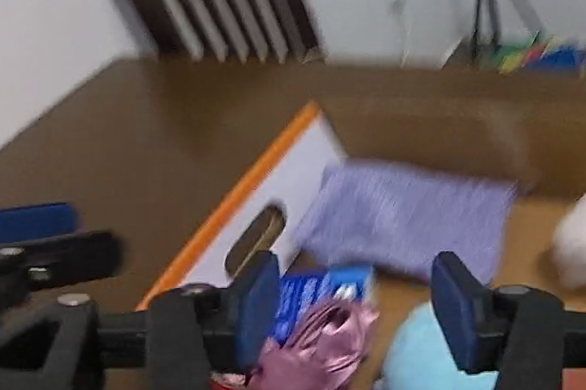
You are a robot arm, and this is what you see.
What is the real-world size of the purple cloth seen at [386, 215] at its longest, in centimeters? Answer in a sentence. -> The physical length of the purple cloth seen at [386, 215] comes to roughly 12.3 cm.
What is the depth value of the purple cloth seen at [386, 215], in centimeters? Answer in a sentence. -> By my estimate, the purple cloth seen at [386, 215] is 35.5 cm from the camera.
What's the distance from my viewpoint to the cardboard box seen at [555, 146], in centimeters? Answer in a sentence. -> From the lens, the cardboard box seen at [555, 146] is about 35.2 cm away.
